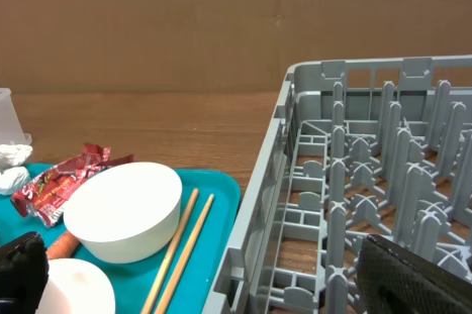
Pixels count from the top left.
If the fingers spread to 200 millimeters, is the bowl at column 121, row 208 too wide for them? Answer yes or no.
no
The camera is staying still. Which way should the bowl at column 121, row 208 move so it's centred from side to side in the photo?
right
